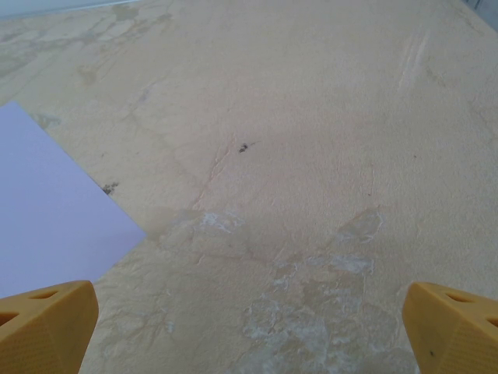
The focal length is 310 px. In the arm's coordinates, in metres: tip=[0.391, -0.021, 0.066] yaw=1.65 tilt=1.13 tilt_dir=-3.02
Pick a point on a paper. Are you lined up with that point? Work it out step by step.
Paper: pixel (64, 231)
Spot straight below the gripper: (259, 335)
Gap right in the picture ≈ -0.113 m
Gap up in the picture ≈ 0.055 m
Picture right, in the arm's axes = (cos(yaw), sin(yaw)) = (cos(1.65), sin(1.65)) = (-0.079, 0.997)
Picture up, in the arm's axes = (-sin(yaw), cos(yaw)) = (-0.997, -0.079)
Move = gap right × picture right + gap up × picture up = -0.113 × (-0.079, 0.997) + 0.055 × (-0.997, -0.079) = (-0.046, -0.117) m
Goal = tip + move = (0.391, -0.021) + (-0.046, -0.117) = (0.345, -0.138) m
Length of the move = √((-0.046)² + (-0.117)²) = 0.126 m
Lined up (within 0.02 m)? 0.126 ≥ 0.02, so no
